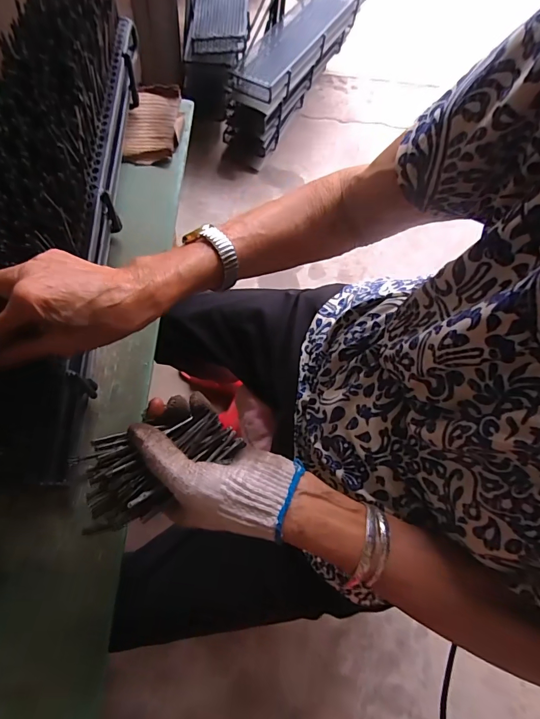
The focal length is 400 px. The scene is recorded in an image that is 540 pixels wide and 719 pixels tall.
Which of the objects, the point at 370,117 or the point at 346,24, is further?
the point at 370,117

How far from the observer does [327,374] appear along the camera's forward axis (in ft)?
1.418

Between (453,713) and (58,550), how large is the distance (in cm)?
101.1

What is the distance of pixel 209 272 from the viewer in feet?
1.063

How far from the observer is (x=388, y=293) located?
44.4cm

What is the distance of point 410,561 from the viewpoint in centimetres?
28.5

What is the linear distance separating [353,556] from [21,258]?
368 millimetres

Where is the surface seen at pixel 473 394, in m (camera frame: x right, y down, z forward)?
(0.128, 0.023, 0.273)

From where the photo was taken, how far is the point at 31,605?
0.339 meters

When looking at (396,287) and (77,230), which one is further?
(396,287)

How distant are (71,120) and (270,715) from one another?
109.6 centimetres

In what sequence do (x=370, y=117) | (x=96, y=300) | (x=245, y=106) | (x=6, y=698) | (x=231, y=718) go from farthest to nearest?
(x=370, y=117) → (x=245, y=106) → (x=231, y=718) → (x=6, y=698) → (x=96, y=300)

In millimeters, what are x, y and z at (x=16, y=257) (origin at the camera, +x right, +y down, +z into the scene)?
(-232, -92, 338)

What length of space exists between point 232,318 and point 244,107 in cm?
94.9

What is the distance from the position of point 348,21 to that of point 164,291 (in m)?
1.494

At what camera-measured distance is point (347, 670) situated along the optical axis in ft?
2.794

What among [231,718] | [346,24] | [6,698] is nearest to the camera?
[6,698]

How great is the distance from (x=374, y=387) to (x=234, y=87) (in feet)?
3.822

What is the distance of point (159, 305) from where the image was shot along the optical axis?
302 mm

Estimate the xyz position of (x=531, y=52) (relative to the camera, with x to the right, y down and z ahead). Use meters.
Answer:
(0.126, -0.151, 0.218)

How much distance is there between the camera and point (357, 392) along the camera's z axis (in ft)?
1.263

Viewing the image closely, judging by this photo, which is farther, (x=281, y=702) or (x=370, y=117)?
(x=370, y=117)

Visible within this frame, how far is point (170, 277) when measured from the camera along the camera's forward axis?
0.305 m
